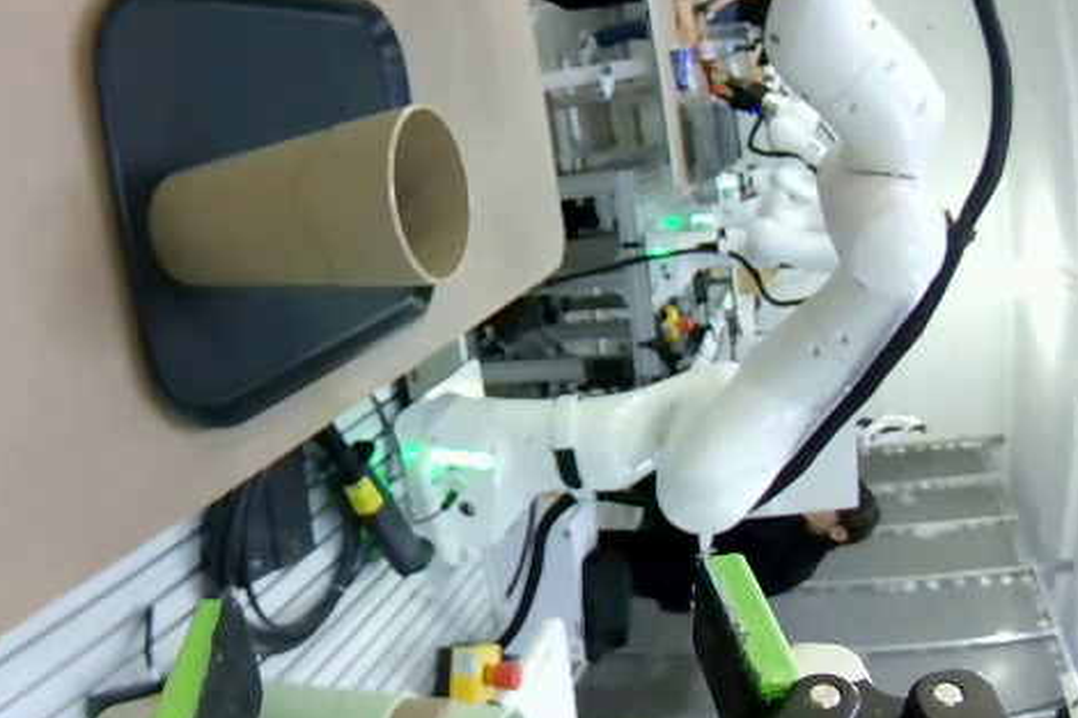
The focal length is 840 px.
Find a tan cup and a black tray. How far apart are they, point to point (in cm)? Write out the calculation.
Tan cup: at (352, 205), depth ≈ 36.1 cm
Black tray: at (214, 67), depth ≈ 49.0 cm
Offset in the image plane ≈ 14.0 cm
Depth offset = 49.0 - 36.1 = 12.9 cm
Distance = sqrt(offset in the image plane^2 + depth offset^2) = sqrt(14.0^2 + 12.9^2) = 19.0 cm
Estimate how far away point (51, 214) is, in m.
0.378
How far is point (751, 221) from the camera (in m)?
2.235
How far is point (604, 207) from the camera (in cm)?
241.1
